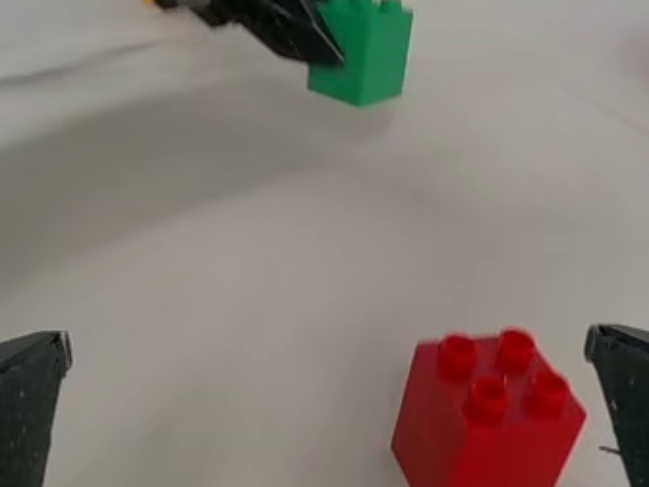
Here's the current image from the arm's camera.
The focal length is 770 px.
Give me the depth of the surface at <151, 484>. Report lengths in cm. A rough figure will do. Spell it out. -> nineteen centimetres
Give the pixel coordinates of the red cube. -> <481, 429>
